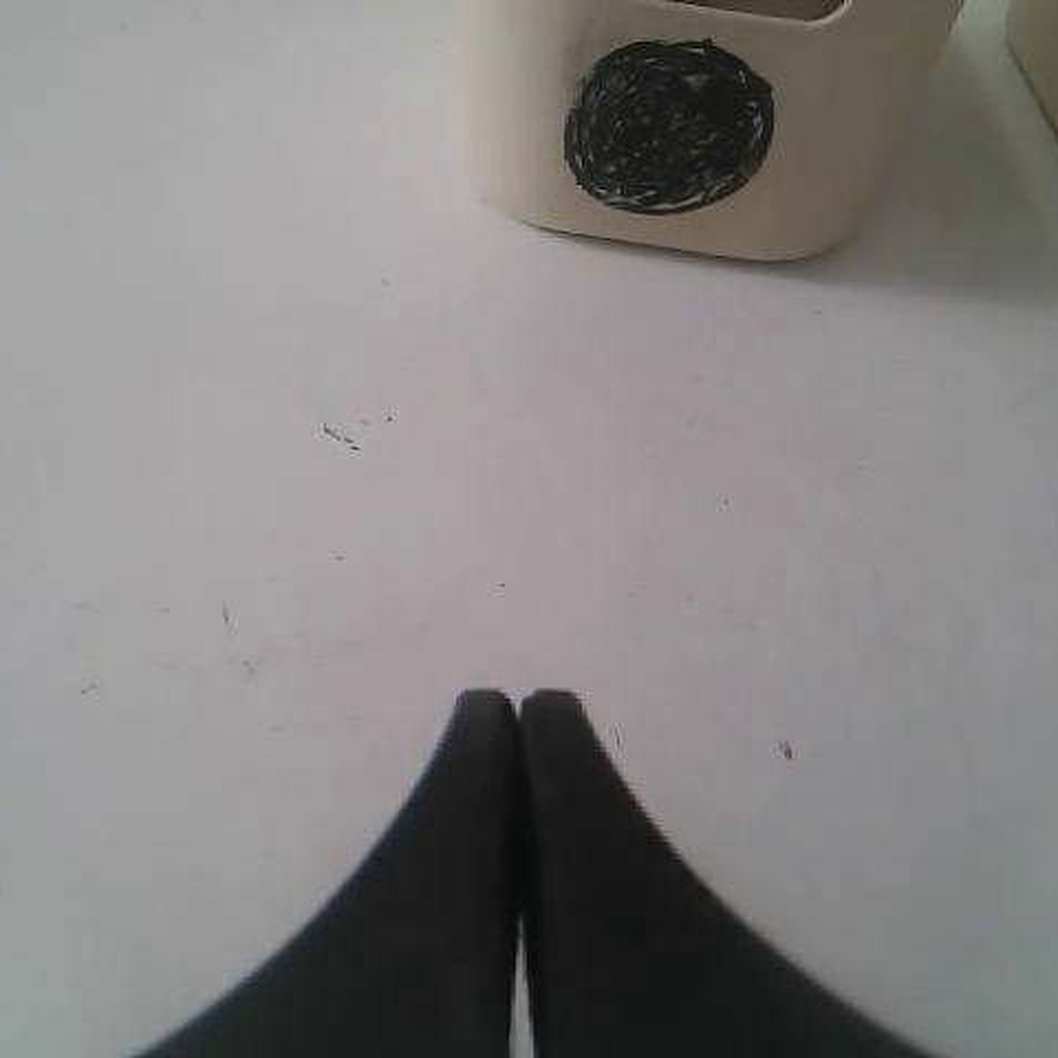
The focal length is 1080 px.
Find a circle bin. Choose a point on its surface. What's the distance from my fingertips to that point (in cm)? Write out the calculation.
Where the fingertips would meet: pixel (515, 769), depth ≈ 12.0 cm
Circle bin: pixel (836, 133), depth ≈ 35.5 cm
Ahead = object depth − fingertip depth = 35.5 − 12.0 = 23.5 cm
Right of the fingertips ≈ 10.7 cm
Down from the fingertips ≈ -14.5 cm
Distance = √(ahead² + right² + down²) = √(23.5² + 10.7² + (-14.5)²) = 29.6 cm
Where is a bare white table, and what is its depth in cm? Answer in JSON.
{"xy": [133, 488], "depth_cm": 28.8}
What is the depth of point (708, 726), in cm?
25.7
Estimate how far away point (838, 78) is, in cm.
33.8
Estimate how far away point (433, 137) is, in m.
0.44
